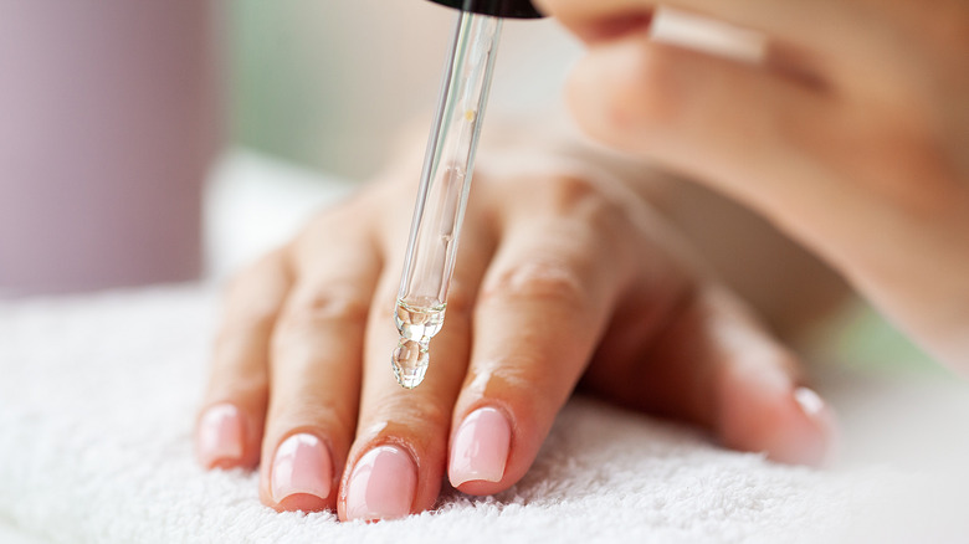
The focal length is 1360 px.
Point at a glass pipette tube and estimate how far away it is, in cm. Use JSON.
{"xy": [444, 194], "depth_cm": 20.2}
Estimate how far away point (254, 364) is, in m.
0.250
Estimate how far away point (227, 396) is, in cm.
23.9
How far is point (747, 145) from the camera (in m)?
0.220
